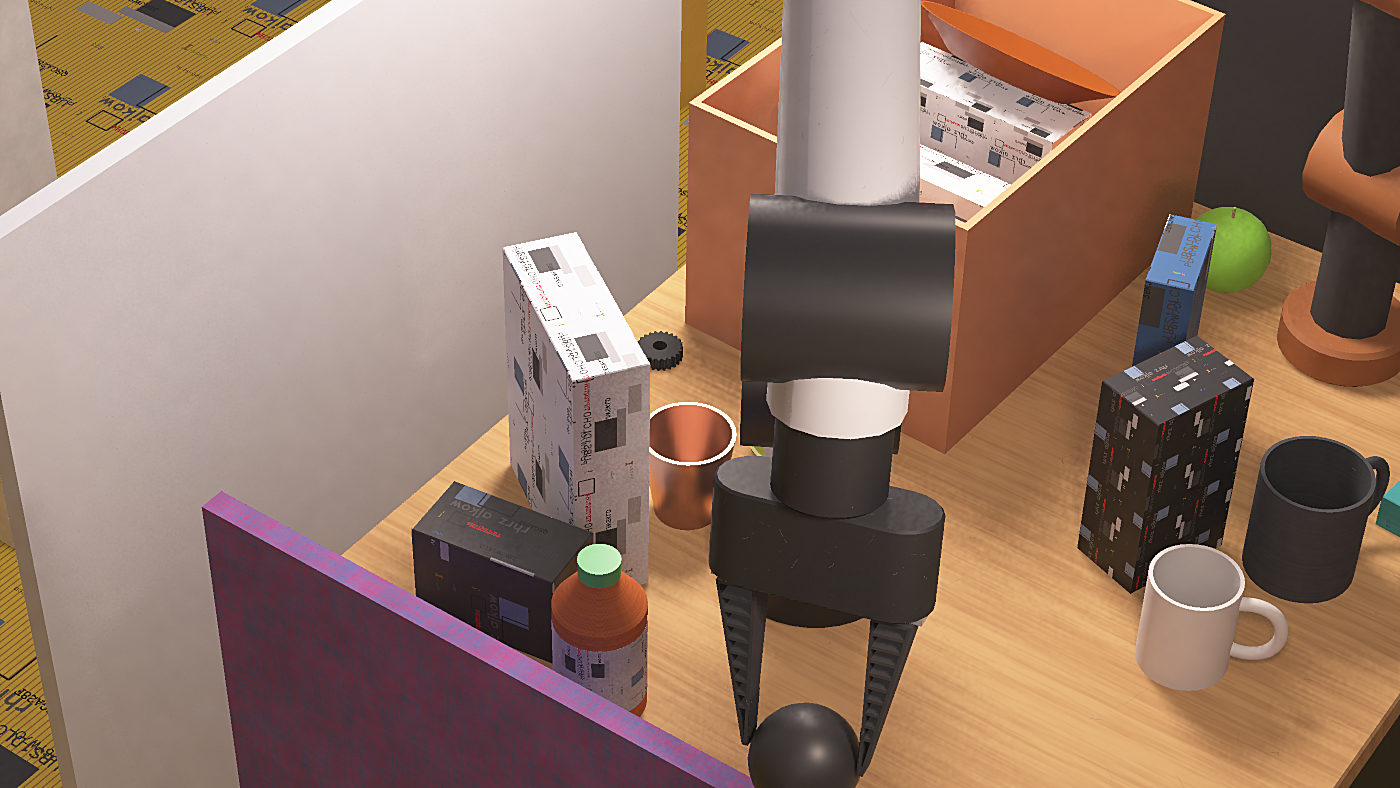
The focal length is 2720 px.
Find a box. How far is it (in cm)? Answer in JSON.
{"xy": [577, 397], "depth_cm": 188.2}
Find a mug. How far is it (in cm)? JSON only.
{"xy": [1307, 537], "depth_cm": 197.9}
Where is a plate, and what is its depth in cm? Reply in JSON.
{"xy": [1012, 66], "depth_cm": 217.0}
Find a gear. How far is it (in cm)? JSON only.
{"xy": [662, 350], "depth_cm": 221.4}
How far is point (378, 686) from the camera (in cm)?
187.3
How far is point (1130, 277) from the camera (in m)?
2.306
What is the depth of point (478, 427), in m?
2.657
